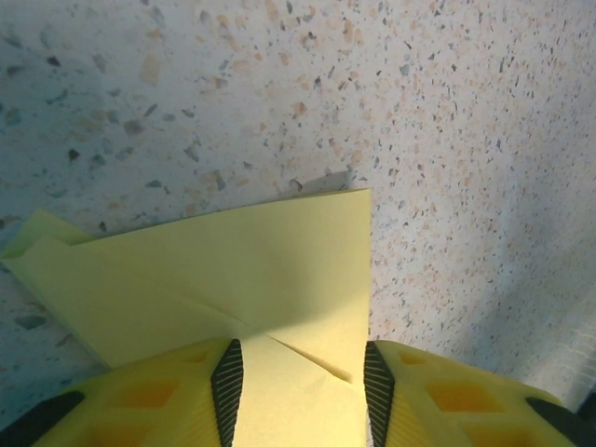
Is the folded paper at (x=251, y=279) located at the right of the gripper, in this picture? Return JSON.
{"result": false}
